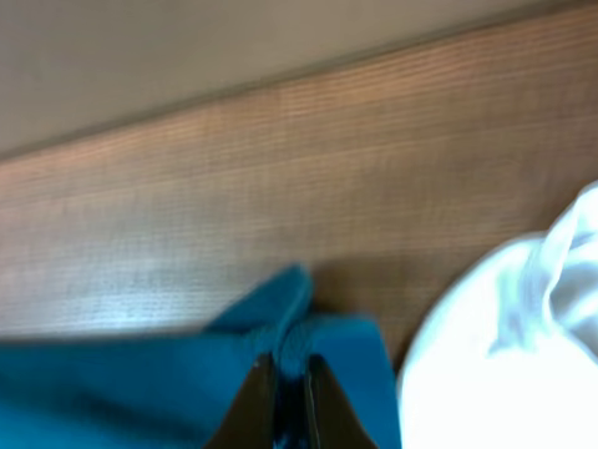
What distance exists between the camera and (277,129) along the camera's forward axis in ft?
0.712

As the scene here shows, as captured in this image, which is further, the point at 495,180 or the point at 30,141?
the point at 30,141

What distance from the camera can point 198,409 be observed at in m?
0.210

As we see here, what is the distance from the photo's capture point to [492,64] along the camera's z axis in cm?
19.2

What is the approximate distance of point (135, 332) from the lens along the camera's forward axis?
0.223m

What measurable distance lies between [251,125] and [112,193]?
0.094 metres

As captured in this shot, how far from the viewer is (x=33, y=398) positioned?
0.236 meters

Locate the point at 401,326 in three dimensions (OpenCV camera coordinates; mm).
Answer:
(48, 47, 188)

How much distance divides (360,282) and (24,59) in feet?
0.628

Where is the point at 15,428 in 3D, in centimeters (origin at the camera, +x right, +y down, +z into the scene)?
(-16.7, 12.0, 23.5)

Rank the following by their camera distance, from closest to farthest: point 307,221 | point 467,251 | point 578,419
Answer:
point 578,419, point 467,251, point 307,221

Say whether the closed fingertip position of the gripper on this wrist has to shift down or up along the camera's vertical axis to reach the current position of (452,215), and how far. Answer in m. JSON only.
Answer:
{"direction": "up", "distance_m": 0.039}

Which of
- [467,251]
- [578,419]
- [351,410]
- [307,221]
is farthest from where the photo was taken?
[307,221]

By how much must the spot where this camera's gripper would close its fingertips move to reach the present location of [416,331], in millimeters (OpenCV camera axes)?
(55, 14, 90)

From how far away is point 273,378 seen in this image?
0.254 feet

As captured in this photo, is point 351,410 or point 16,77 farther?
point 16,77

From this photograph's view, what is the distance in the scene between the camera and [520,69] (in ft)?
0.620

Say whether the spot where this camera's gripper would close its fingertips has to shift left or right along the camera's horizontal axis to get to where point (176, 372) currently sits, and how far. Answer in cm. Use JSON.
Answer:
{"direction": "left", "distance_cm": 6.5}

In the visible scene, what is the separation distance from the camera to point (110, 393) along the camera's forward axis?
0.224 metres

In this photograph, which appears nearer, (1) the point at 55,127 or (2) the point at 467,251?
(2) the point at 467,251

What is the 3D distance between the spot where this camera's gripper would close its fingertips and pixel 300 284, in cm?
10.5

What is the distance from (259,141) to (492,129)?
0.380 ft

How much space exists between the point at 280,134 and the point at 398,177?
0.217ft

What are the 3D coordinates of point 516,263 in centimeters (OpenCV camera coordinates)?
(9.1, 1.6, 16.8)

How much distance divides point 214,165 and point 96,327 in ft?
0.378

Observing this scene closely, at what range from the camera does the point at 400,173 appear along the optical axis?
7.75 inches

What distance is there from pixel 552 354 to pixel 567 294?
0.024 metres
